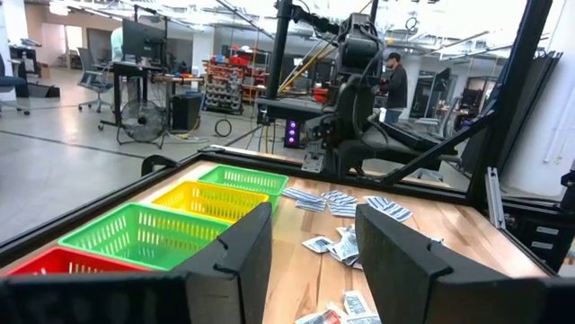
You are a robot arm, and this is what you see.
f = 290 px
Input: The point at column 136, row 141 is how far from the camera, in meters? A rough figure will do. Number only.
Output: 3.6
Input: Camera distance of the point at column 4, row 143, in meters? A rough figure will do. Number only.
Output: 2.9
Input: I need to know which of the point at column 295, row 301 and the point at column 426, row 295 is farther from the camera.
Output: point at column 295, row 301
